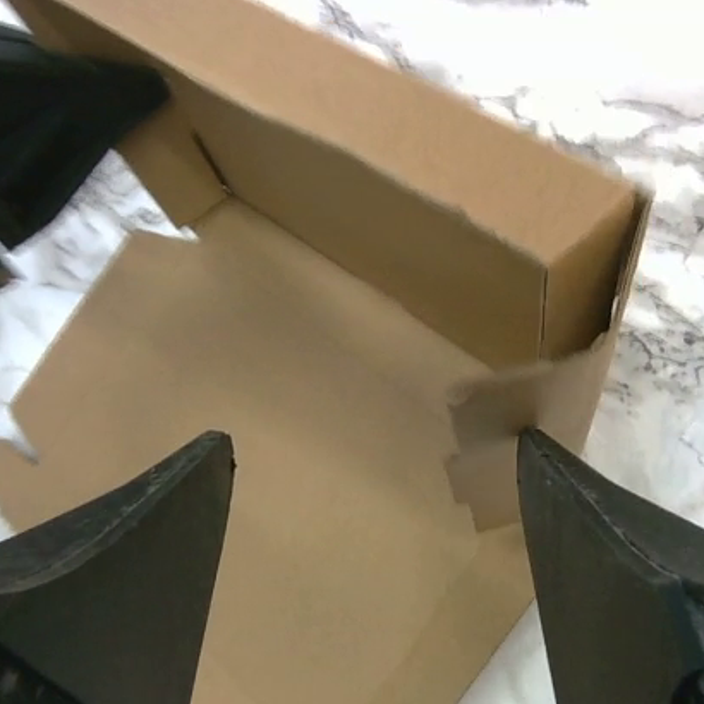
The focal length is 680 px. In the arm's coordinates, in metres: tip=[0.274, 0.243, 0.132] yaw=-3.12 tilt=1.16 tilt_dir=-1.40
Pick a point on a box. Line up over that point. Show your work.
Box: at (347, 328)
Going straight down, the gripper lands at: (484, 484)
Gap right in the image ≈ -0.055 m
Gap up in the image ≈ 0.066 m
Image right, in the arm's axes = (cos(yaw), sin(yaw)) = (cos(-3.12), sin(-3.12)) = (-1.000, -0.022)
Image up, in the arm's axes = (-sin(yaw), cos(yaw)) = (0.022, -1.000)
Move = gap right × image right + gap up × image up = -0.055 × (-1.000, -0.022) + 0.066 × (0.022, -1.000) = (0.056, -0.065) m
Target = tip + move = (0.274, 0.243) + (0.056, -0.065) = (0.330, 0.178) m
Length of the move = √(0.056² + (-0.065)²) = 0.086 m
Already lined up (within 0.02 m)? 0.086 ≥ 0.02, so no
